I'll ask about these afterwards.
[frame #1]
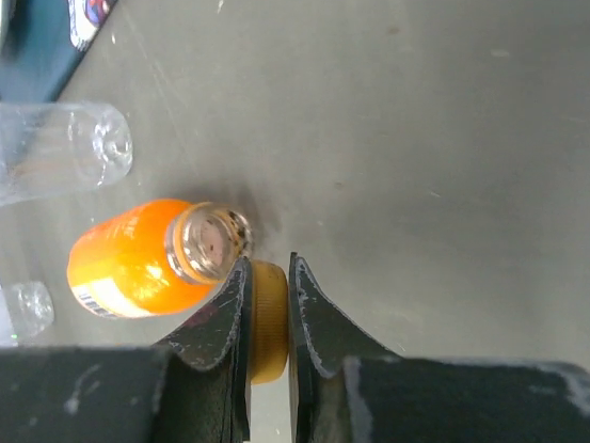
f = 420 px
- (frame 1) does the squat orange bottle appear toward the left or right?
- left
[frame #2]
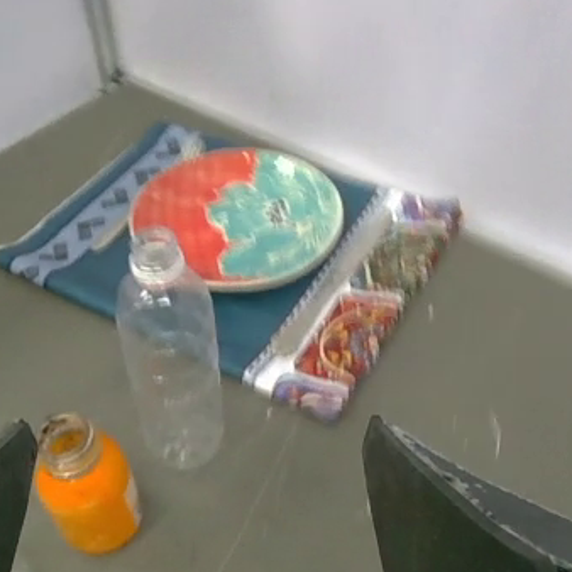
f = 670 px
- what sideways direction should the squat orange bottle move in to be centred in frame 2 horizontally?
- right
